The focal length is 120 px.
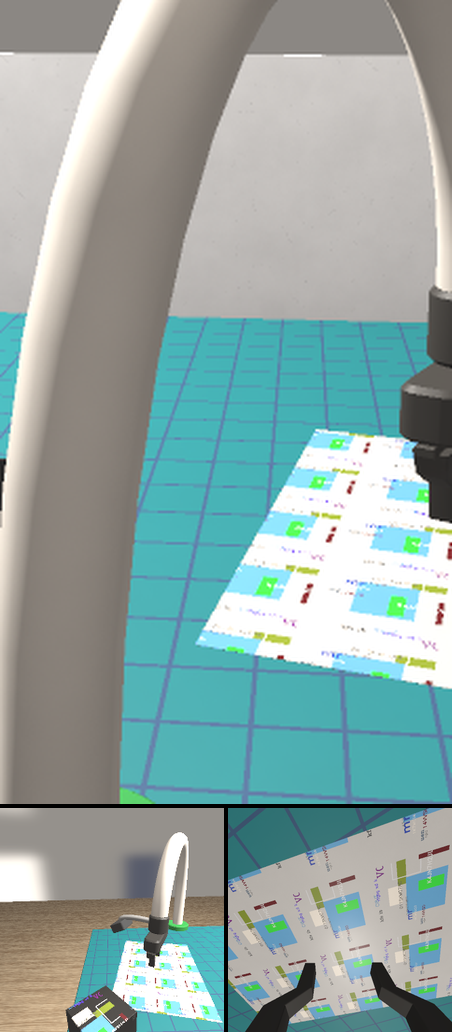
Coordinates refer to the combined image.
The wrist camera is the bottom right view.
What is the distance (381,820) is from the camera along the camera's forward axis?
86 mm

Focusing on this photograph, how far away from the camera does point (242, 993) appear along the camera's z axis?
153 mm

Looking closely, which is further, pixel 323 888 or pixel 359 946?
pixel 359 946

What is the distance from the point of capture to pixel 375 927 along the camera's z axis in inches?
4.80

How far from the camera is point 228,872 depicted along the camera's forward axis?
0.302 feet

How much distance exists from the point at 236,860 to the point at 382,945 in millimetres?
147

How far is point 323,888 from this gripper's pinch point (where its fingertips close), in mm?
71

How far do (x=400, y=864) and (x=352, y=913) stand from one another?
0.053 metres

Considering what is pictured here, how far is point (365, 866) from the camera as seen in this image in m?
0.098

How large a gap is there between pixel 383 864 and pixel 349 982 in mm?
132

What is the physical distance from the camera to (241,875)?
0.094m

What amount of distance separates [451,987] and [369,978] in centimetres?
10.7

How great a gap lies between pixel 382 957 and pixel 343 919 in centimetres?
6.4

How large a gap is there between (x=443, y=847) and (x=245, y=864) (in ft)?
0.487

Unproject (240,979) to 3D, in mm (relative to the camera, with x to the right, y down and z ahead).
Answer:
(-120, 72, 142)

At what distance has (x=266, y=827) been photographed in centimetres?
8.2

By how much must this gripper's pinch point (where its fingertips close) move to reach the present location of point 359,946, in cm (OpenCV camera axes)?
(1.8, -1.6, 2.1)

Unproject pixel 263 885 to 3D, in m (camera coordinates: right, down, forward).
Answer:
(-0.063, -0.028, 0.098)

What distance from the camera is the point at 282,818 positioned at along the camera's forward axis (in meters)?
0.081

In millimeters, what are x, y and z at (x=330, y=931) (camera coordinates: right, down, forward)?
(-9, 12, 121)

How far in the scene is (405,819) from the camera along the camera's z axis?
0.087m
